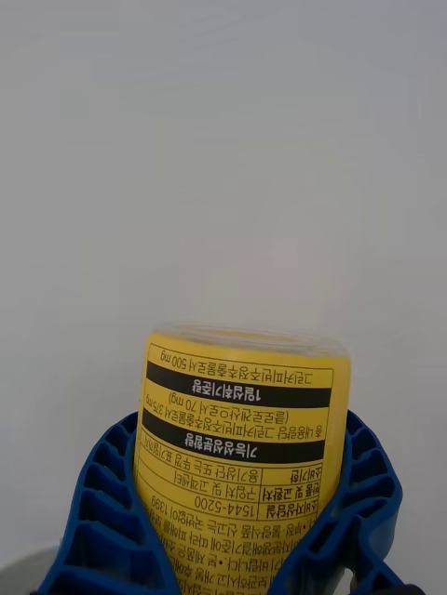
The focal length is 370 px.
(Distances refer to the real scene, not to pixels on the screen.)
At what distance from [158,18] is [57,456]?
1.145ft

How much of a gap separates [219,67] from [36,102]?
14.9 cm

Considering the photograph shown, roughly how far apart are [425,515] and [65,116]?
37.7 cm

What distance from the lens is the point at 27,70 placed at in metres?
0.294

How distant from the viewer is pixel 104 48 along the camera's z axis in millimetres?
282

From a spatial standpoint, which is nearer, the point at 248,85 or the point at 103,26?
the point at 248,85

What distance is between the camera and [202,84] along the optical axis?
0.866 ft

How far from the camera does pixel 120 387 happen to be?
270 millimetres

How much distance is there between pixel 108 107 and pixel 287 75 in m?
0.135

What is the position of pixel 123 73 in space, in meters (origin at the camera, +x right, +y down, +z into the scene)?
(-0.076, -0.172, 0.277)

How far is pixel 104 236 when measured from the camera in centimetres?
26.8

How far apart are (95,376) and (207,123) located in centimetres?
20.4

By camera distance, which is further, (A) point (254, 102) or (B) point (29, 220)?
(B) point (29, 220)

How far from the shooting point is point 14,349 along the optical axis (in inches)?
11.48

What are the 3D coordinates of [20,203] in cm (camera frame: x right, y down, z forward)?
(-16.0, -7.6, 28.7)

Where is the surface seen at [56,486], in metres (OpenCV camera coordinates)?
(-0.135, 0.154, 0.294)

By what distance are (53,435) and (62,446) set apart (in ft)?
0.038

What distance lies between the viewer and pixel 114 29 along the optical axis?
0.282 meters

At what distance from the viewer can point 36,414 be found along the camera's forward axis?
0.947ft

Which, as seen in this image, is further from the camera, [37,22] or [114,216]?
[37,22]

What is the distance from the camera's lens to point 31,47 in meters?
0.294
